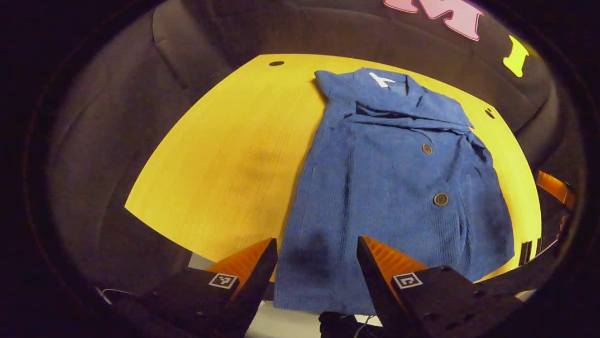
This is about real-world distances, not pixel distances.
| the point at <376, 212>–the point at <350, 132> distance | 149 millimetres |
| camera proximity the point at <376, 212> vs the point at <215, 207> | The point at <376, 212> |
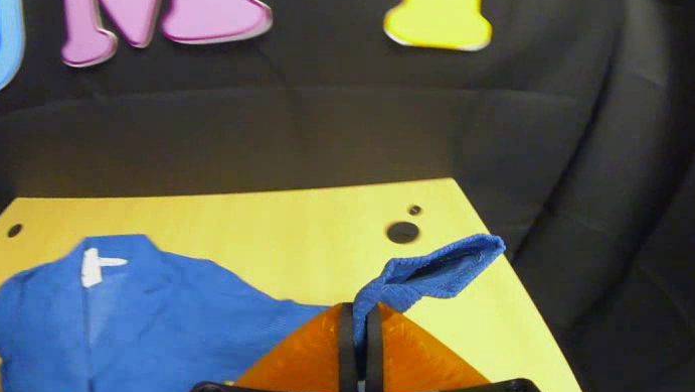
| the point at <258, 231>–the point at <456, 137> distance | 383 millimetres |
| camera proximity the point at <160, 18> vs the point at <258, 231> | The point at <160, 18> |
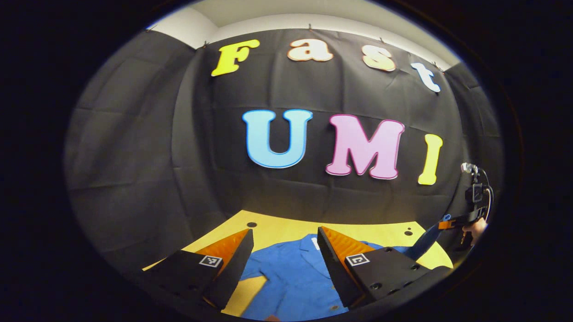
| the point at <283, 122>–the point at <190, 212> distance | 799 millimetres |
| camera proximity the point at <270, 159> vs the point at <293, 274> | The point at <293, 274> |
